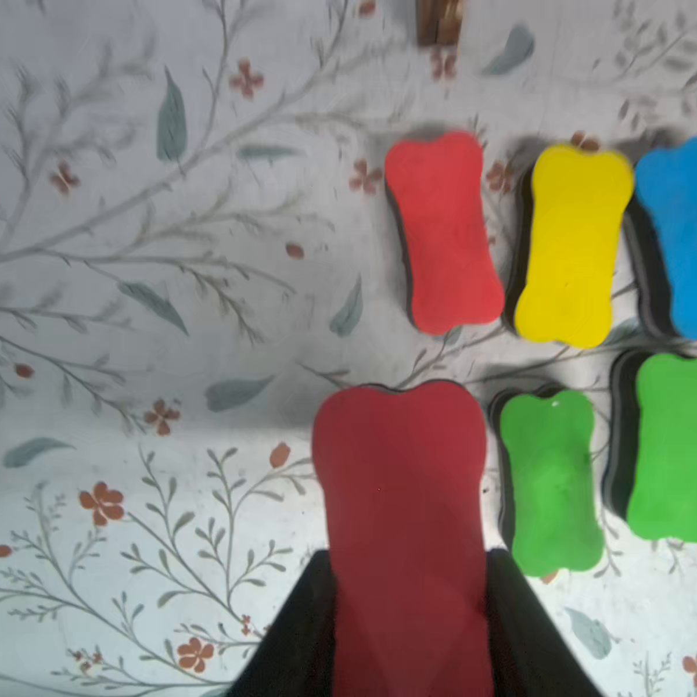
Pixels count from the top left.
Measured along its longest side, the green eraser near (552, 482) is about 68mm.
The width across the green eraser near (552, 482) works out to 33mm.
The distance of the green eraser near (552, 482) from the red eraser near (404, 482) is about 102mm.
